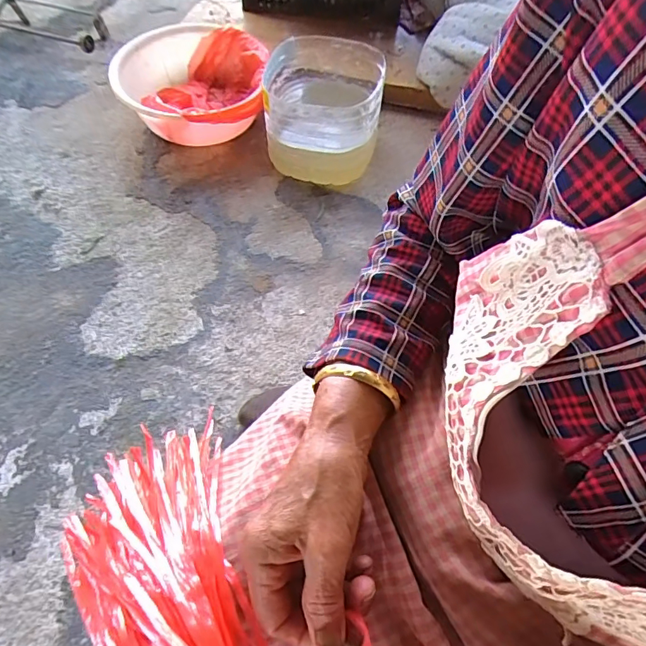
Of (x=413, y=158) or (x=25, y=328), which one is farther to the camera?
(x=413, y=158)

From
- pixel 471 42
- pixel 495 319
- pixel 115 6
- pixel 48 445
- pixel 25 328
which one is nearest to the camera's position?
pixel 495 319

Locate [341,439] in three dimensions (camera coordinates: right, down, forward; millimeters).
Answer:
(11, 71, 271)

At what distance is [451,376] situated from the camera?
253mm

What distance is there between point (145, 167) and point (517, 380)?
1.03 meters

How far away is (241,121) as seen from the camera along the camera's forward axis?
1.01 m

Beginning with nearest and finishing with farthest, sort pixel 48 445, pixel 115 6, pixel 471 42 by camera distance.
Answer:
pixel 48 445, pixel 471 42, pixel 115 6

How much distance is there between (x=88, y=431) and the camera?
28.74 inches

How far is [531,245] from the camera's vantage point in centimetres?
21.5

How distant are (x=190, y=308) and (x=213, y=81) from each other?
65.3cm

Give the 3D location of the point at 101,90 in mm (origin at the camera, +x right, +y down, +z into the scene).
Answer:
(-573, -603, 1148)

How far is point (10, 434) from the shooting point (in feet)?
2.36

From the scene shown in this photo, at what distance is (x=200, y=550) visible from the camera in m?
0.31

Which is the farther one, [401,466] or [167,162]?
[167,162]

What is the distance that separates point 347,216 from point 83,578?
798 mm

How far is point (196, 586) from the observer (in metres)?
0.29

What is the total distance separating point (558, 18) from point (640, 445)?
0.658ft

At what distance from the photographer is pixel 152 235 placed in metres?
0.94

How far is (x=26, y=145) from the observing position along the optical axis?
41.38 inches

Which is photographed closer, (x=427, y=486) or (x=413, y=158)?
(x=427, y=486)

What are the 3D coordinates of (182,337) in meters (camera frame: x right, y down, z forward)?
(-0.261, 0.026, 0.822)

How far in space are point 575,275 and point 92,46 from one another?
144.5cm

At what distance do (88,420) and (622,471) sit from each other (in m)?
0.76
